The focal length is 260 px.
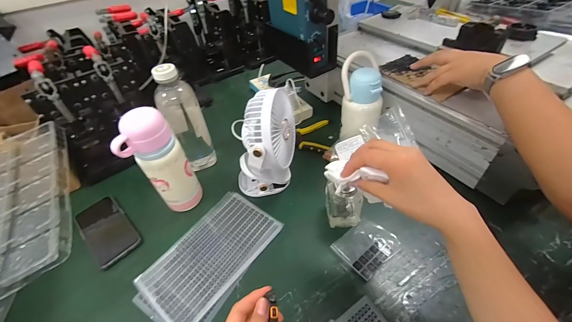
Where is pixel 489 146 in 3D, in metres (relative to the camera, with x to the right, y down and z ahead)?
(0.331, -0.024, 0.424)

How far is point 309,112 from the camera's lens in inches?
27.95

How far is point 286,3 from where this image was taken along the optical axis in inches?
21.41

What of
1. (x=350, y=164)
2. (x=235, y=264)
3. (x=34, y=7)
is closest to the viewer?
(x=350, y=164)

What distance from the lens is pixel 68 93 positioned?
1.774 feet

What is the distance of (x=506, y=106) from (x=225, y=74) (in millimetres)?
771

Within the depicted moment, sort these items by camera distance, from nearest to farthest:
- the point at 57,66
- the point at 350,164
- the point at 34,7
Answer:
1. the point at 350,164
2. the point at 57,66
3. the point at 34,7

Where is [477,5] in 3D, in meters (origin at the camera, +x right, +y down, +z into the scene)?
(0.558, -0.451, 0.758)

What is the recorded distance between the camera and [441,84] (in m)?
0.475

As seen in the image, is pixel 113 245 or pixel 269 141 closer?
pixel 269 141

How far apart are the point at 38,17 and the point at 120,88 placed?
1.471 ft

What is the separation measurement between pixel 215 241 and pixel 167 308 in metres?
0.121

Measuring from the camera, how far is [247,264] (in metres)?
0.437

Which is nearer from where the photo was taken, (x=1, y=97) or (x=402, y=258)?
(x=402, y=258)

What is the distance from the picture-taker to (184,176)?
47.6 cm

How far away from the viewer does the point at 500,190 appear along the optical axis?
447 mm

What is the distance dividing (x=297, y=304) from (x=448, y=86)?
0.504 metres

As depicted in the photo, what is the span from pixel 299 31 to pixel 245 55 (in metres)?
0.513

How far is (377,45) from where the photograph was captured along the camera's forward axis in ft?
2.243

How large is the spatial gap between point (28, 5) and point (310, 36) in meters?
0.802

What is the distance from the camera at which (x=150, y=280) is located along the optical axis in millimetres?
426

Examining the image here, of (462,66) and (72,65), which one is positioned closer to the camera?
(462,66)

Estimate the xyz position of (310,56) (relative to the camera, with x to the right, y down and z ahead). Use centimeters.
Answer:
(5.3, -22.5, 56.0)
